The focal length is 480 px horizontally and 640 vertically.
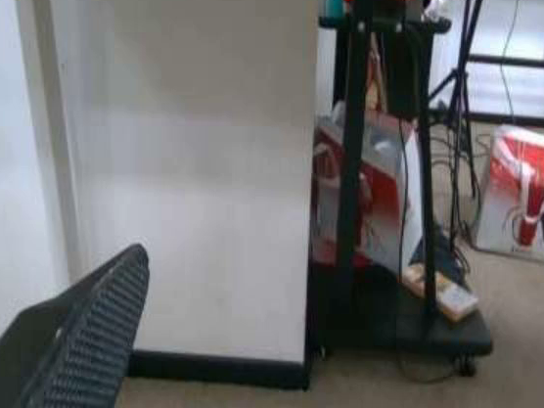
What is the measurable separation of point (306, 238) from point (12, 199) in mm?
566

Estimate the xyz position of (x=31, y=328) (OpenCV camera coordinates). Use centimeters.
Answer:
(-4.4, 1.7, 9.0)

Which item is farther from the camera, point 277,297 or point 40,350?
point 277,297

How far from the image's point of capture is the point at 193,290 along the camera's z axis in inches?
37.60

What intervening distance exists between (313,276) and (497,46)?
7.113 feet

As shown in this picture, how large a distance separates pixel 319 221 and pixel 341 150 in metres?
0.231

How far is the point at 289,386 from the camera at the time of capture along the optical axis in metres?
0.994

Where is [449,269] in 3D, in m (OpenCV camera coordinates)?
(0.480, 0.134, 1.249)

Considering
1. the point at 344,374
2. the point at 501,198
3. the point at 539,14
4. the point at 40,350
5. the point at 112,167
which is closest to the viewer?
the point at 40,350

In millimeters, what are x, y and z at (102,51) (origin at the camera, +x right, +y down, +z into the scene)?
(-289, -196, 837)

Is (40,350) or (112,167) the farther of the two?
(112,167)

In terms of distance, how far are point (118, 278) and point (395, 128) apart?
1057 mm

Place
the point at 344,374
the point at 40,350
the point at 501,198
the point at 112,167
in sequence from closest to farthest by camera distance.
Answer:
the point at 40,350 → the point at 112,167 → the point at 344,374 → the point at 501,198

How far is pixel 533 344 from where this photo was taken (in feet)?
3.732

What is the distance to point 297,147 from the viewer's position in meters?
0.858

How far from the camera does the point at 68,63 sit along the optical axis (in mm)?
847

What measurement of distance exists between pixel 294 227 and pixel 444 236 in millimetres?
831

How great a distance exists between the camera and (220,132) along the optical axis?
0.862 meters

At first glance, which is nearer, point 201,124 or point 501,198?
point 201,124

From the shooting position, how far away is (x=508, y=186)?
1.431 m

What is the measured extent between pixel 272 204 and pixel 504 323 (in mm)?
718

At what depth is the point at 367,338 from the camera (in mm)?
1020

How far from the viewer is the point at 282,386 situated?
996mm
